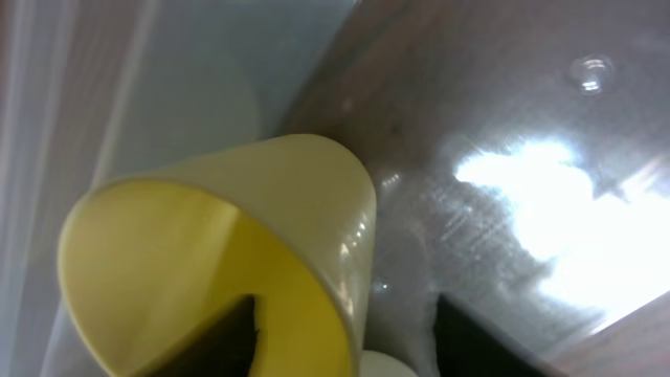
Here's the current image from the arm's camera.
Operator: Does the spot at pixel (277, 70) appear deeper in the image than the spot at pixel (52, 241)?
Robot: no
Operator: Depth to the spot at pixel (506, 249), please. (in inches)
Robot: 5.5
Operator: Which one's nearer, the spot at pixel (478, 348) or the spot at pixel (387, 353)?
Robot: spot at pixel (478, 348)
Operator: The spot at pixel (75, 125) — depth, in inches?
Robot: 7.2
